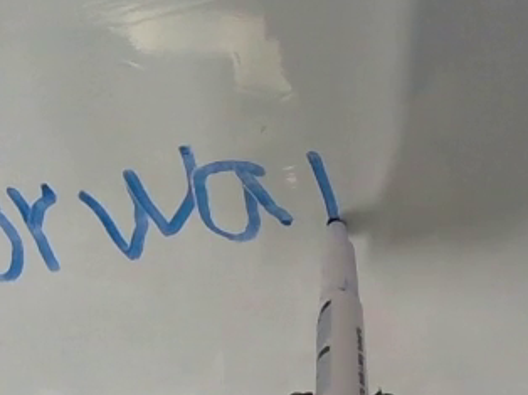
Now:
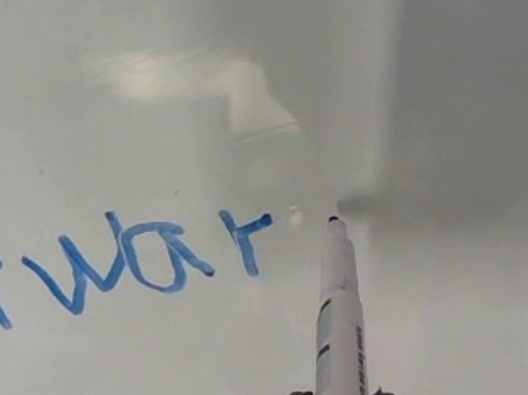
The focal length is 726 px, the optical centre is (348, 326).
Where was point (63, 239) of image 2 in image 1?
[127, 174]
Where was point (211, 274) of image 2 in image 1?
[288, 223]
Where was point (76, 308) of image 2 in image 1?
[133, 252]
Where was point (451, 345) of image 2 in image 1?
out of view
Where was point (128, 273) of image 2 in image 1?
[196, 216]
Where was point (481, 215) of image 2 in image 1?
out of view
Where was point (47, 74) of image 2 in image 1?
out of view
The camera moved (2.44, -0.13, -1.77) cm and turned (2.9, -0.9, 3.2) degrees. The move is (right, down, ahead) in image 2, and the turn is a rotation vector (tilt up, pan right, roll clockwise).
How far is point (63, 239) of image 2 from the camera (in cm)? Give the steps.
Match in image 1: (127, 174)
Lens distortion: small
With the camera's turn undone = (127, 174) rotated by (-2.9, 0.9, -3.2) degrees = (134, 225)
Parallax in x = 134 - 63 = 71 px
Pixels from centre = 134 - 348 = -214 px
Depth = (focal length · move right - pixels from centre · move ahead) / parallax = (726 · 2.44 - (-214) · (-1.77)) / 71 = (1771.44 - 378.78) / 71 = 1392.66 / 71 = 19.6 cm
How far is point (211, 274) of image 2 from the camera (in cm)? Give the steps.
Match in image 1: (288, 223)
Lens distortion: small
With the camera's turn undone = (288, 223) rotated by (-2.9, 0.9, -3.2) degrees = (295, 263)
Parallax in x = 295 - 211 = 84 px
Pixels from centre = 295 - 348 = -53 px
Depth = (focal length · move right - pixels from centre · move ahead) / parallax = (726 · 2.44 - (-53) · (-1.77)) / 84 = (1771.44 - 93.81) / 84 = 1677.63 / 84 = 20.0 cm
